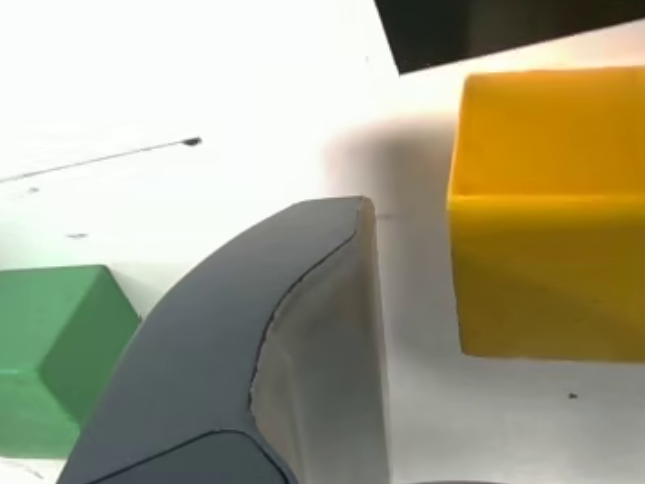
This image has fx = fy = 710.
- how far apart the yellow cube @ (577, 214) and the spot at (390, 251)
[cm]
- Roughly 7.4 cm in a straight line.
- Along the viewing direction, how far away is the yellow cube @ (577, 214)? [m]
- Around 0.106 m.
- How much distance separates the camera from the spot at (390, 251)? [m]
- The depth is 0.177 m.
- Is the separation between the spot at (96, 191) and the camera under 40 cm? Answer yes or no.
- Yes
